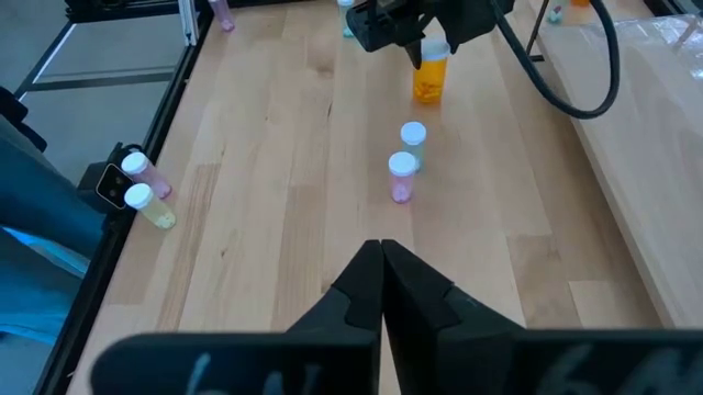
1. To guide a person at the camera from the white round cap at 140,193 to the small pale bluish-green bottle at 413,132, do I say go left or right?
right
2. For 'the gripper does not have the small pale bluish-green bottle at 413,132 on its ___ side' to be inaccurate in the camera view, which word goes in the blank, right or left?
right
